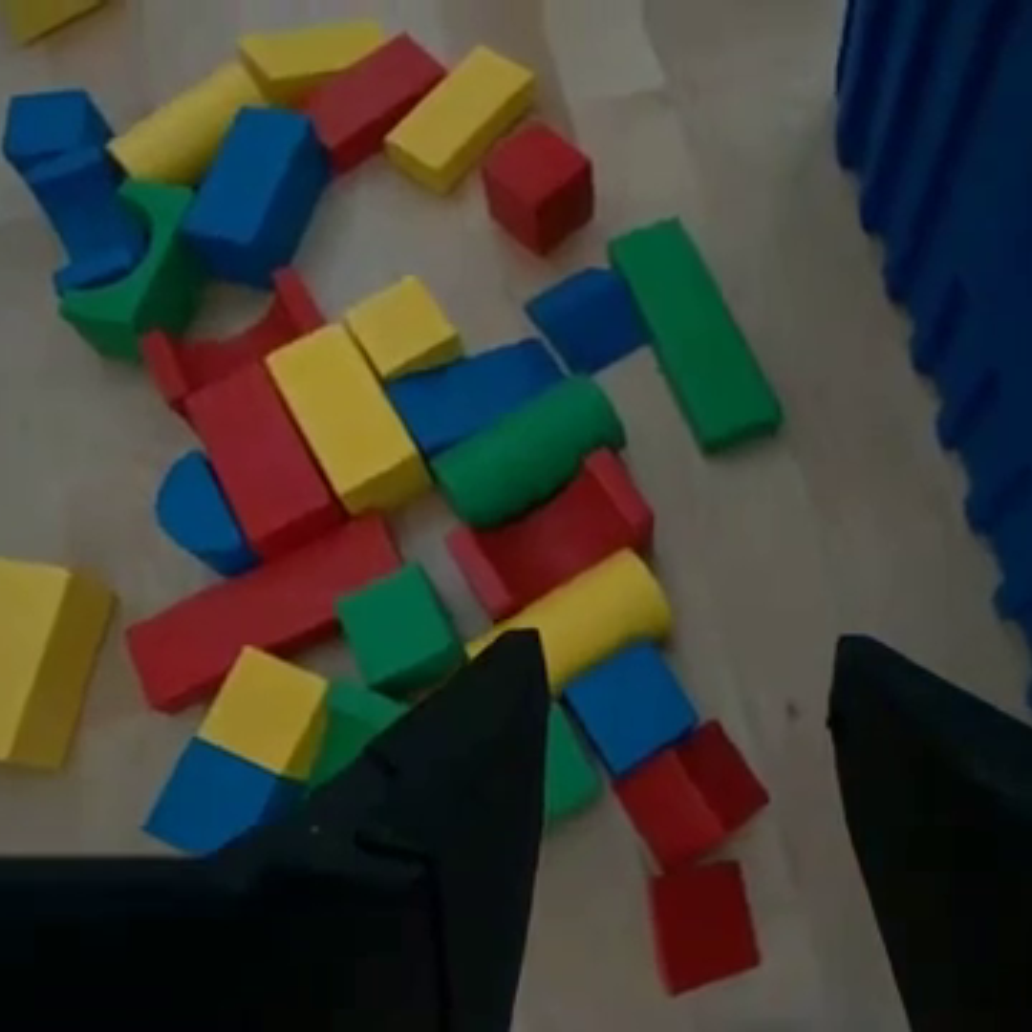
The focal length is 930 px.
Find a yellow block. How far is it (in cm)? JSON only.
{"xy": [1, 718], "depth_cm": 27.4}
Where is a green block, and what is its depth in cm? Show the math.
Position in the image: (720, 388)
Edge pixels: (657, 354), (731, 317)
Apparent size = sqrt((731 - 657)**2 + (354 - 317)**2) = 83 px
True size ~ 3.0 cm
Distance from the camera = focal length * true size / apparent size = 930 * 3.0 / 83 = 33.6 cm
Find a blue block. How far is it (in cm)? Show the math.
Position in the image: (270, 173)
Edge pixels: (220, 275), (300, 116)
Apparent size = sqrt((300 - 220)**2 + (275 - 116)**2) = 178 px
True size ~ 6.8 cm
Distance from the camera = focal length * true size / apparent size = 930 * 6.8 / 178 = 35.5 cm
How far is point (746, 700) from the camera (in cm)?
29.5
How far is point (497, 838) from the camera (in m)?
0.08
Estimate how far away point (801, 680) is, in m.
0.30
